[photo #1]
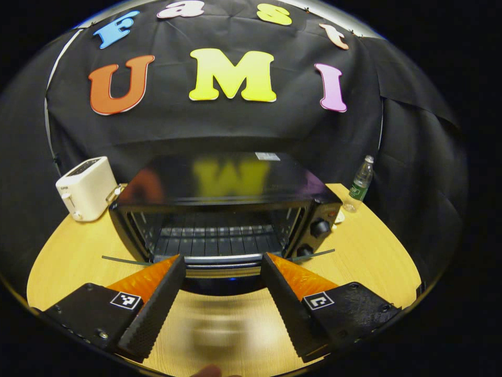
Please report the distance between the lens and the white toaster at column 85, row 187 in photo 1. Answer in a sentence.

Looking through the camera, the white toaster at column 85, row 187 in photo 1 is about 275 mm away.

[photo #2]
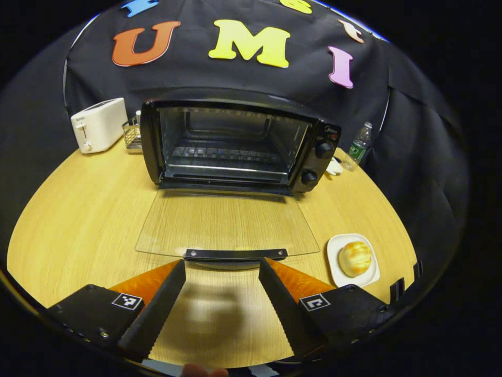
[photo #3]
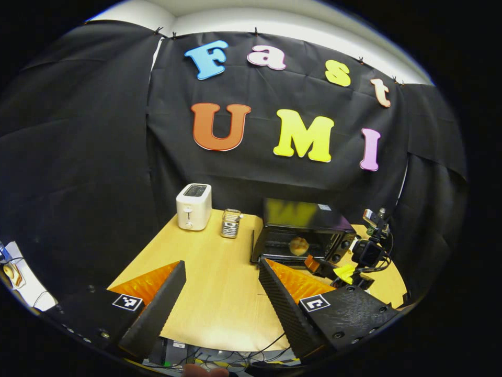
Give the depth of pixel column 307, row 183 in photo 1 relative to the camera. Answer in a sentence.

Pixel column 307, row 183 in photo 1 has a depth from the camera of 242 mm.

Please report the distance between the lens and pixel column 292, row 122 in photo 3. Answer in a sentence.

The camera is separated from pixel column 292, row 122 in photo 3 by 816 mm.

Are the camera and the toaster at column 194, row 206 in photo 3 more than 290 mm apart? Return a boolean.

true

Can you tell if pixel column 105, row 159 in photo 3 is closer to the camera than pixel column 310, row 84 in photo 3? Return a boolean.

true

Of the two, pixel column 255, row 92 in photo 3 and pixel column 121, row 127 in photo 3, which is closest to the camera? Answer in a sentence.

Of pixel column 255, row 92 in photo 3 and pixel column 121, row 127 in photo 3, the camera is closer to pixel column 121, row 127 in photo 3.

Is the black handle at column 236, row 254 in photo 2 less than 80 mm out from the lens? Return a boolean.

false

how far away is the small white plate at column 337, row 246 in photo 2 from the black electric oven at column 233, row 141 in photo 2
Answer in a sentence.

The 3D distance between the black electric oven at column 233, row 141 in photo 2 and the small white plate at column 337, row 246 in photo 2 comes to 350 mm.

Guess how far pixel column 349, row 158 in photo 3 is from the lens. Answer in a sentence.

The distance between the lens and pixel column 349, row 158 in photo 3 is 851 mm.

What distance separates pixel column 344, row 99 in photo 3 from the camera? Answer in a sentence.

Pixel column 344, row 99 in photo 3 appears at a camera distance of 753 mm.

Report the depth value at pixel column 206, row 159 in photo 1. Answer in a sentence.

The distance between the lens and pixel column 206, row 159 in photo 1 is 301 mm.

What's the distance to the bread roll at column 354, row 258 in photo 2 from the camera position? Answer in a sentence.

The camera depth at the bread roll at column 354, row 258 in photo 2 is 211 mm.

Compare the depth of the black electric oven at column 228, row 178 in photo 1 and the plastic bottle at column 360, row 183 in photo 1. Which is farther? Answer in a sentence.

As for the black electric oven at column 228, row 178 in photo 1 and the plastic bottle at column 360, row 183 in photo 1, the farther away is the plastic bottle.

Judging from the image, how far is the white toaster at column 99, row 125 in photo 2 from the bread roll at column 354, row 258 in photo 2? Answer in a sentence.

Measured in 3D, the distance from the white toaster at column 99, row 125 in photo 2 to the bread roll at column 354, row 258 in photo 2 is 659 mm.

